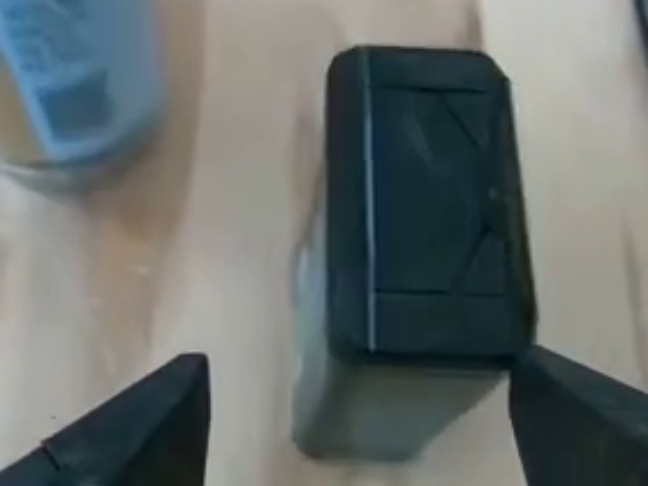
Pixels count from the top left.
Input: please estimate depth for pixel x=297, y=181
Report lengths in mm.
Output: Somewhere near 216 millimeters.
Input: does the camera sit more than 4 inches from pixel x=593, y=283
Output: Yes.
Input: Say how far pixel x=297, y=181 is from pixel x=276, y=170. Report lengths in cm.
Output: They're about 0.7 centimeters apart.
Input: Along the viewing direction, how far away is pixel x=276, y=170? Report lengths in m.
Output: The depth is 0.217 meters.
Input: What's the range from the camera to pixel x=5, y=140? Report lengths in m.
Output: Its depth is about 0.182 meters.
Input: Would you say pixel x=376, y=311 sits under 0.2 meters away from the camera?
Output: Yes.
